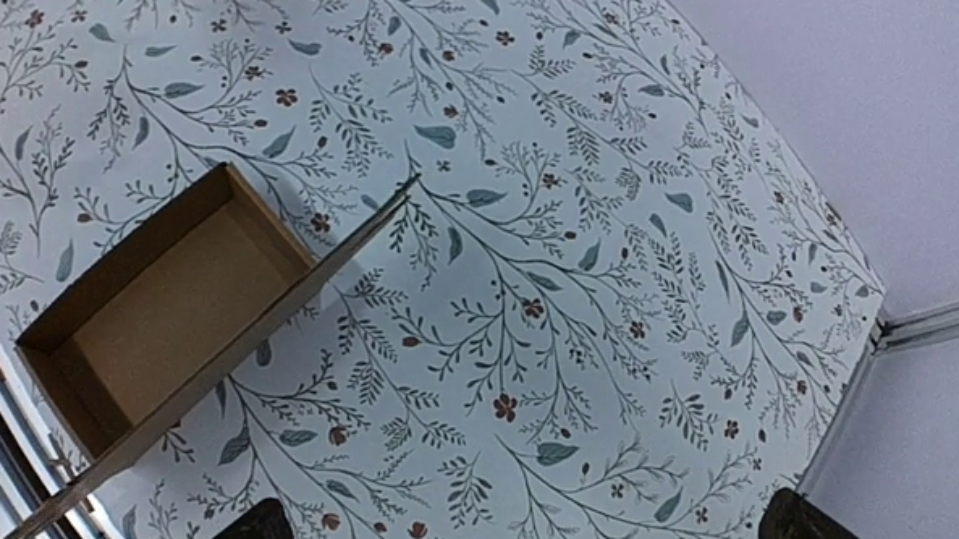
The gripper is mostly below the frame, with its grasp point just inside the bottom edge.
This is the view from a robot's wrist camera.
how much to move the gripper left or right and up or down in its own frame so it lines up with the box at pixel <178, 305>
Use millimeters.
Left by 221 mm / down by 75 mm
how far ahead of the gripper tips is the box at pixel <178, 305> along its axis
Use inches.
8 in
